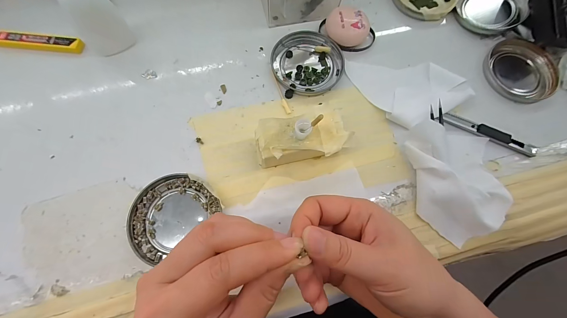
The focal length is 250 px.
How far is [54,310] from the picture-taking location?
0.200 metres

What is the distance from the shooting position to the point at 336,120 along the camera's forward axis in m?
0.223

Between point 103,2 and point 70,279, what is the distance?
25.5 centimetres

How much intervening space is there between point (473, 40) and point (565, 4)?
9.9 cm

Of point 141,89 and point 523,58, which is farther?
point 523,58

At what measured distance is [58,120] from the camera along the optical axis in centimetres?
24.9

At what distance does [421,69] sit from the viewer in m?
0.282

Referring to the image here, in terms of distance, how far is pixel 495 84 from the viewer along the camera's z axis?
278mm

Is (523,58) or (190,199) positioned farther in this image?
(523,58)

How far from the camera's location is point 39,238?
0.217m

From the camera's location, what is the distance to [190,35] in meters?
0.290

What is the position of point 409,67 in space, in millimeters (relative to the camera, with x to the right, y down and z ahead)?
(146, -105, 284)

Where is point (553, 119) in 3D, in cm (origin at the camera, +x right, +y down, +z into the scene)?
(30.0, -4.4, 27.3)

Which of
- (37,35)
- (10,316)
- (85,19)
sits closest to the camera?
(10,316)

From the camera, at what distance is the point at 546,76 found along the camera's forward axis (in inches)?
11.13

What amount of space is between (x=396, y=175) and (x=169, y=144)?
0.753 ft

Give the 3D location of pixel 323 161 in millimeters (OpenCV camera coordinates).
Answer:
(40, 2, 247)

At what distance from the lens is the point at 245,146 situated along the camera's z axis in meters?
0.248

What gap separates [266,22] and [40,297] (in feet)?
1.129

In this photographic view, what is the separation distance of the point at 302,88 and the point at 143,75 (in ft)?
0.572

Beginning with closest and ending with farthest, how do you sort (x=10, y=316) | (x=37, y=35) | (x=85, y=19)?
(x=10, y=316), (x=85, y=19), (x=37, y=35)

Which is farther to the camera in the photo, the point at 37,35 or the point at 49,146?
the point at 37,35

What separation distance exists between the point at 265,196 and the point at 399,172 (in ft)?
0.447
